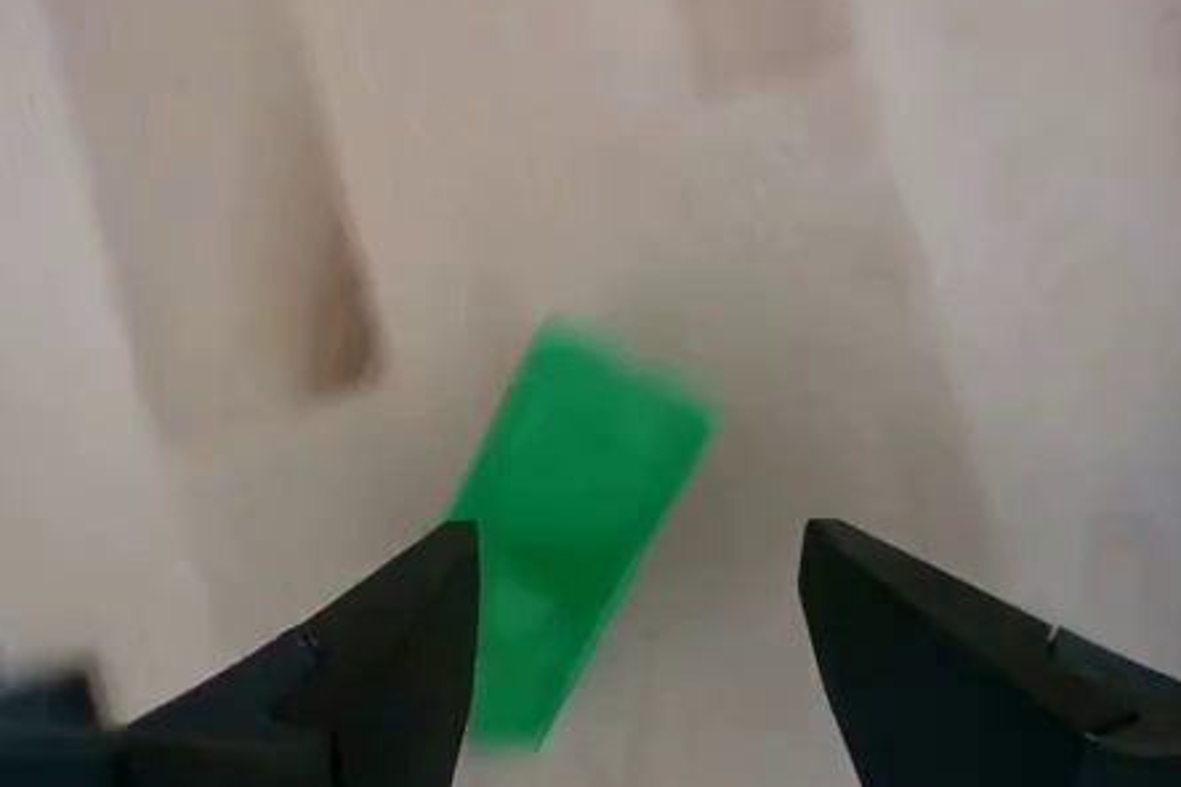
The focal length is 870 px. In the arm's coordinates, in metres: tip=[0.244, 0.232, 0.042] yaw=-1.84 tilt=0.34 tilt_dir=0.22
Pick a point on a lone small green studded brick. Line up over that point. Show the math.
Lone small green studded brick: at (575, 562)
Going straight down, the gripper lands at: (649, 521)
Error right in the image ≈ -0.011 m
Error up in the image ≈ -0.006 m
Image right, in the arm's axes = (cos(yaw), sin(yaw)) = (cos(-1.84), sin(-1.84)) = (-0.266, -0.964)
Image up, in the arm's axes = (-sin(yaw), cos(yaw)) = (0.964, -0.266)
Move = error right * image right + error up * image up = -0.011 * (-0.266, -0.964) + (-0.006) * (0.964, -0.266) = (-0.003, 0.012) m
Target = tip + move = (0.244, 0.232) + (-0.003, 0.012) = (0.241, 0.244) m
Distance to move = sqrt((-0.003)^2 + 0.012^2) = 0.012 m
Lined up already (within 0.02 m)? 0.012 < 0.02, so yes
